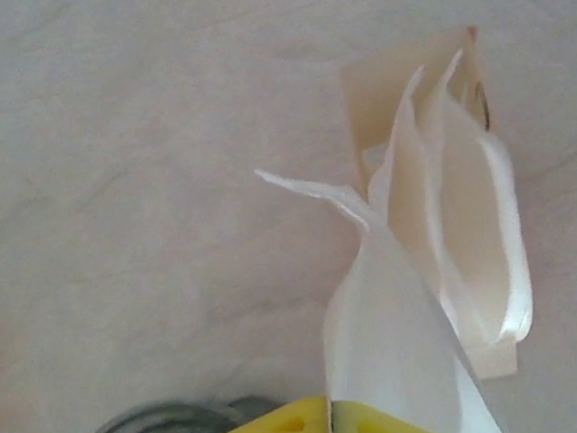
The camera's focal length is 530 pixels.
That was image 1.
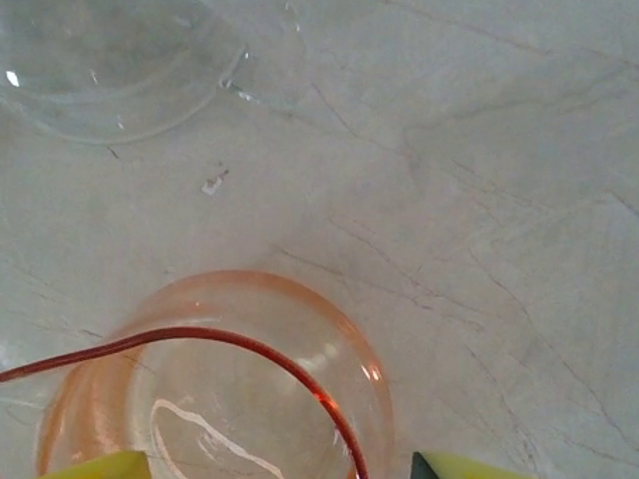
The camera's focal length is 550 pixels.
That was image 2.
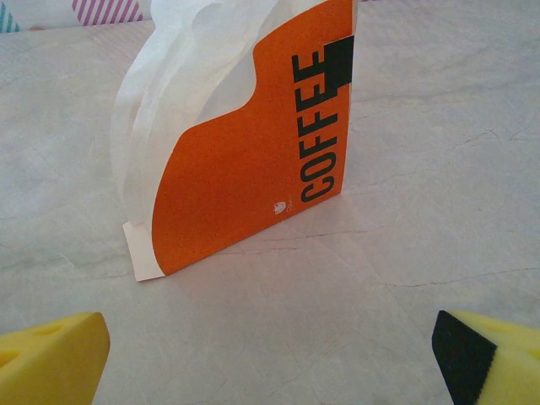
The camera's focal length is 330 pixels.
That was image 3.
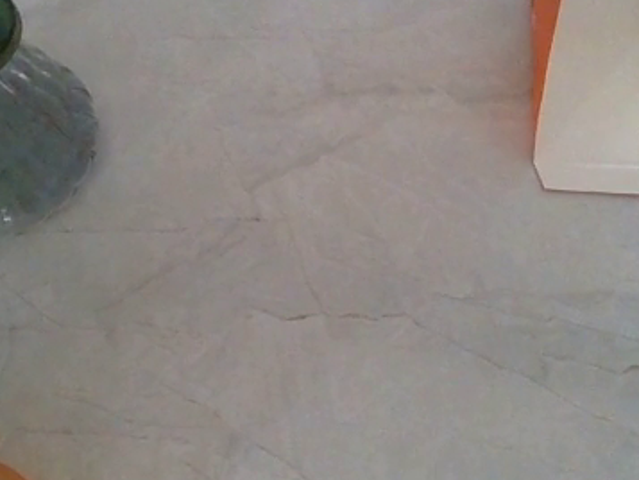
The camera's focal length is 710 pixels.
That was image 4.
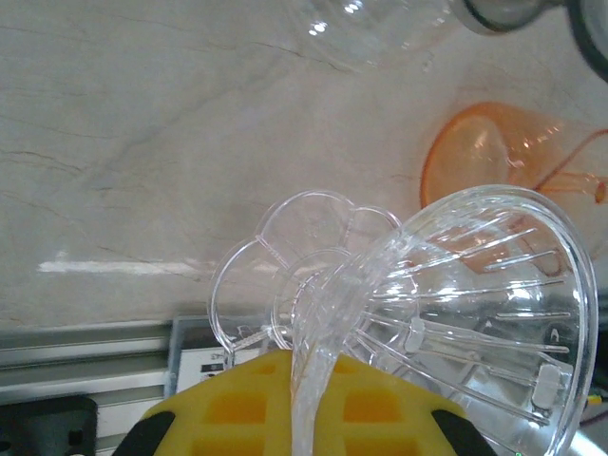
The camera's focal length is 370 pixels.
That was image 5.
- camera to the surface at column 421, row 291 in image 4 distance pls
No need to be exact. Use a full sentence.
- Seen from the camera, the surface at column 421, row 291 in image 4 lies at a depth of 0.32 m.
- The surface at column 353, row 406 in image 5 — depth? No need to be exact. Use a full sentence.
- The estimated depth of the surface at column 353, row 406 in image 5 from the camera is 0.07 m.
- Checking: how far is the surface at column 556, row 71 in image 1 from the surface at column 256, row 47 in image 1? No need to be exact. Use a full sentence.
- Measured in 3D, the distance from the surface at column 556, row 71 in image 1 to the surface at column 256, row 47 in image 1 is 0.18 m.
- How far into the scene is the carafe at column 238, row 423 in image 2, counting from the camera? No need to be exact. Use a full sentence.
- Seen from the camera, the carafe at column 238, row 423 in image 2 lies at a depth of 0.19 m.
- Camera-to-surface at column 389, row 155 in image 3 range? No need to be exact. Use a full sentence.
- In camera coordinates, the surface at column 389, row 155 in image 3 has a depth of 0.22 m.
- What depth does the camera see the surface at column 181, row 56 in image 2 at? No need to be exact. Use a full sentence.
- The estimated depth of the surface at column 181, row 56 in image 2 from the camera is 0.21 m.
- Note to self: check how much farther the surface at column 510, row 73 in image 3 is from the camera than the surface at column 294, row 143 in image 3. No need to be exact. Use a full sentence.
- How much farther the surface at column 510, row 73 in image 3 is than the surface at column 294, row 143 in image 3 from the camera: 0.11 m.
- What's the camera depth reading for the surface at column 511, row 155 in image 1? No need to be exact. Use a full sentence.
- The photo places the surface at column 511, row 155 in image 1 at a depth of 0.28 m.
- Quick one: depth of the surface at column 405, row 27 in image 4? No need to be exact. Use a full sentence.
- From the lens, the surface at column 405, row 27 in image 4 is about 0.39 m away.
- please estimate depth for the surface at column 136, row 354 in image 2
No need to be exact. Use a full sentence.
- The surface at column 136, row 354 in image 2 sits 0.19 m from the camera.
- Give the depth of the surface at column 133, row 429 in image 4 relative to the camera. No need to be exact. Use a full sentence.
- Relative to the camera, the surface at column 133, row 429 in image 4 sits at a depth of 0.30 m.
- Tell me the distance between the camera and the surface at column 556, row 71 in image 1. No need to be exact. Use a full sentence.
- The surface at column 556, row 71 in image 1 has a depth from the camera of 0.28 m.
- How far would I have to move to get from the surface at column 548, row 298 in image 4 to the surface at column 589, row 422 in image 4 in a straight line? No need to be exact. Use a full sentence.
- The estimated distance from the surface at column 589, row 422 in image 4 to the surface at column 548, row 298 in image 4 is 0.05 m.
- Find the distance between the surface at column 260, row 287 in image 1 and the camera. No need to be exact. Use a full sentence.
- The distance between the lens and the surface at column 260, row 287 in image 1 is 0.30 m.
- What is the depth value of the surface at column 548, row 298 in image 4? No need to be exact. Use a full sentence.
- The surface at column 548, row 298 in image 4 is at a depth of 0.32 m.
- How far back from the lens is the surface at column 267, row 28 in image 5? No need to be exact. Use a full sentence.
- From the lens, the surface at column 267, row 28 in image 5 is about 0.19 m away.
